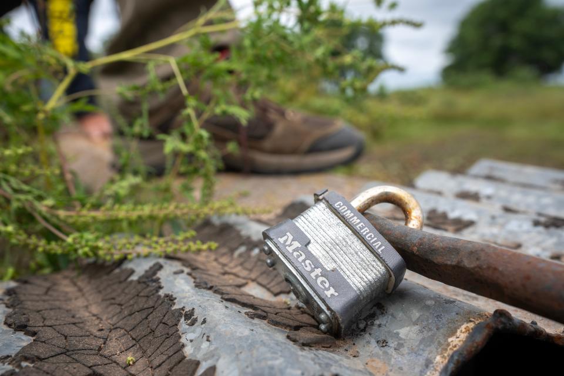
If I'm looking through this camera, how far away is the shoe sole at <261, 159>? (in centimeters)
71.6 centimeters
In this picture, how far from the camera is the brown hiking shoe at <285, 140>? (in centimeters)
71.9 centimeters
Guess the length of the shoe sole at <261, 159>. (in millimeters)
288 millimeters
